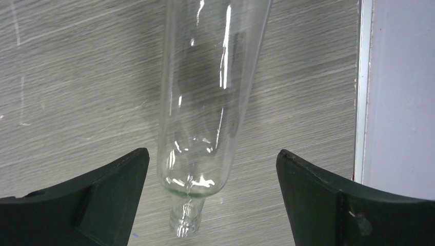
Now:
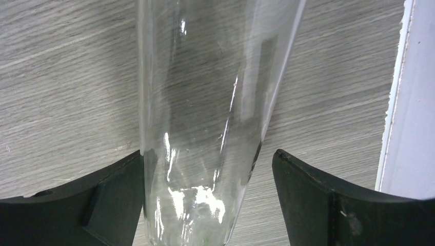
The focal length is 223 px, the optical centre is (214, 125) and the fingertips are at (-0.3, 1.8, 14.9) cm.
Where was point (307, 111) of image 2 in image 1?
[290, 77]
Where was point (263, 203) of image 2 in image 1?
[257, 167]
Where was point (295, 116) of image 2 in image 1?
[281, 81]
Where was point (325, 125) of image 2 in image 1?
[306, 91]
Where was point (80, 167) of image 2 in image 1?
[101, 126]
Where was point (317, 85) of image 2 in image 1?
[298, 54]
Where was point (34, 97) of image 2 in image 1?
[72, 58]
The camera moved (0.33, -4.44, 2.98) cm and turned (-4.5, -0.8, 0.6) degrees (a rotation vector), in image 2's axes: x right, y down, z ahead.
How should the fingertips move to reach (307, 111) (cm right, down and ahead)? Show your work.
Same point in image 1: (290, 77)
Lens distortion: small
Without the rotation = (290, 77) rotated by (4.5, 0.8, -0.6) degrees = (294, 57)
Parallax in y = 57 - 111 = -54 px
Pixels from centre = 57 - 125 = -68 px
Depth = (focal length * move down - pixels from centre * move ahead) / parallax = (223 * (-4.44) - (-68) * 2.98) / (-54) = (-990.12 - (-202.64)) / (-54) = -787.48 / (-54) = 14.6 cm
Right of the camera = (x - centre x) * depth / focal length = (307 - 214) * 14.6 / 223 = 6.1 cm
Down from the camera = (y - centre y) * depth / focal length = (111 - 125) * 14.6 / 223 = -0.9 cm
Offset = (right, down, depth) - fingertips = (6.1, -0.9, 14.6) - (-0.3, 1.8, 14.9) = (6.4, -2.7, -0.3) cm
Between the fingers? no
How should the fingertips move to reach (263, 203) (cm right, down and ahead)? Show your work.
Same point in image 1: (257, 167)
Lens distortion: small
Without the rotation = (257, 167) rotated by (4.5, 0.8, -0.6) degrees = (260, 149)
Parallax in y = 149 - 203 = -54 px
Pixels from centre = 149 - 125 = 24 px
Depth = (focal length * move down - pixels from centre * move ahead) / parallax = (223 * (-4.44) - 24 * 2.98) / (-54) = (-990.12 - 71.52) / (-54) = -1061.64 / (-54) = 19.7 cm
Right of the camera = (x - centre x) * depth / focal length = (263 - 214) * 19.7 / 223 = 4.3 cm
Down from the camera = (y - centre y) * depth / focal length = (203 - 125) * 19.7 / 223 = 6.9 cm
Offset = (right, down, depth) - fingertips = (4.3, 6.9, 19.7) - (-0.3, 1.8, 14.9) = (4.6, 5.1, 4.8) cm
Between the fingers? no
